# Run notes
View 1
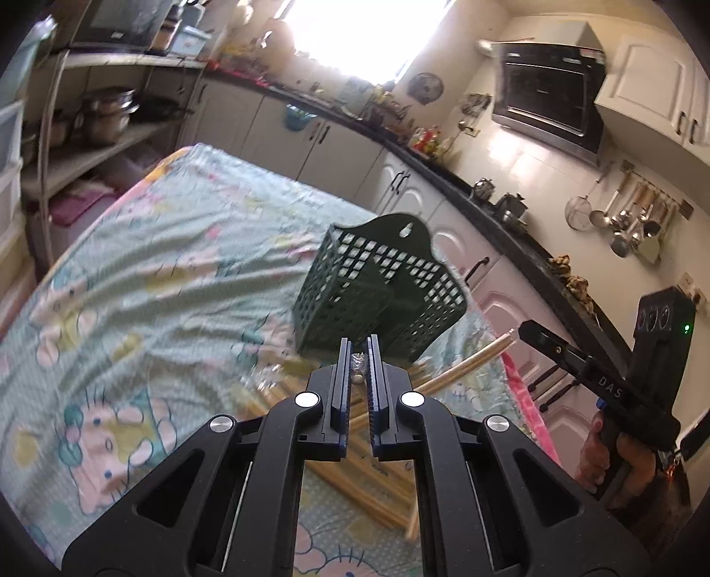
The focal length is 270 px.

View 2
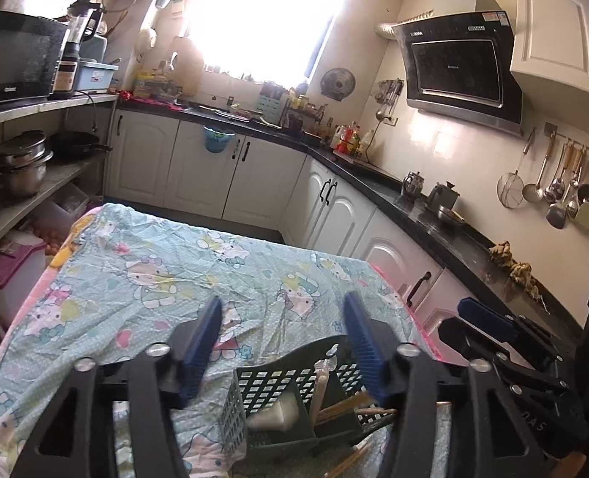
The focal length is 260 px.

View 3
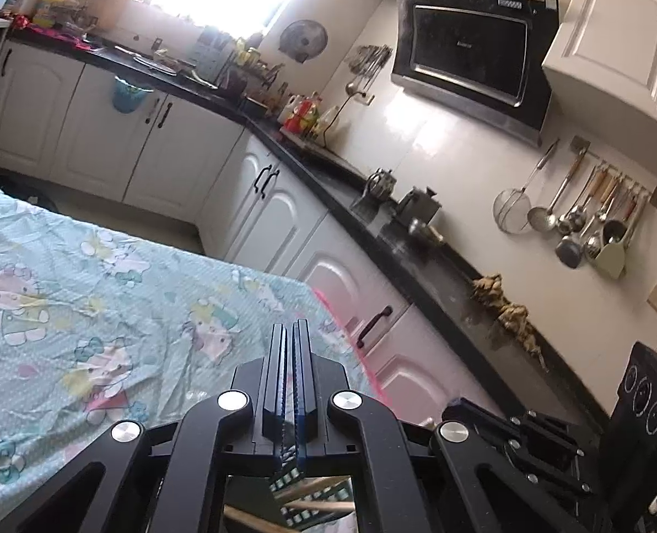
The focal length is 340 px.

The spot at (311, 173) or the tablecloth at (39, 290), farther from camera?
The spot at (311, 173).
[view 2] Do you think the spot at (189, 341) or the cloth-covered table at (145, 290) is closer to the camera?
The spot at (189, 341).
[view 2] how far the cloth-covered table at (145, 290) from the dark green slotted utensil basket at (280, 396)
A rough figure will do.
0.27 meters.
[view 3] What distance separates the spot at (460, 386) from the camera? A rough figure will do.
0.58 meters.
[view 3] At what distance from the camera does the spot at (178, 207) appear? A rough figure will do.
1.58 meters.
